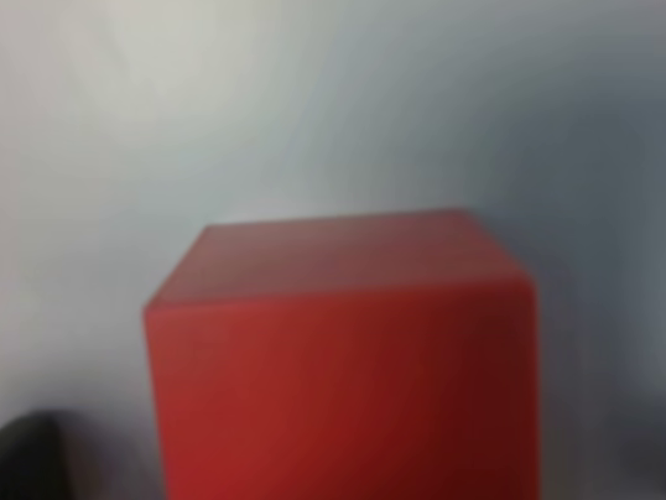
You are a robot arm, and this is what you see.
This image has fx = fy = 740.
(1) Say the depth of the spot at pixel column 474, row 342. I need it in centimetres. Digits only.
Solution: 8.2
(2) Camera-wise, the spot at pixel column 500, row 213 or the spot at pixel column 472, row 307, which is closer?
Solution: spot at pixel column 472, row 307
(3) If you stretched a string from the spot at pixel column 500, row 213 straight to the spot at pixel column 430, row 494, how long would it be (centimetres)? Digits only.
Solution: 4.6
